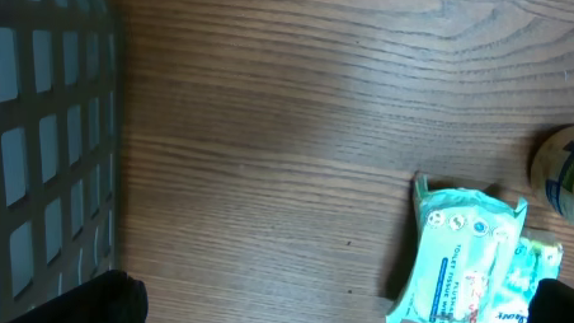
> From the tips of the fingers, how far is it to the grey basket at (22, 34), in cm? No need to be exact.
My estimate: 13 centimeters.
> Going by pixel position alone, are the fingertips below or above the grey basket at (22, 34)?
In the photo, the fingertips are below the grey basket at (22, 34).
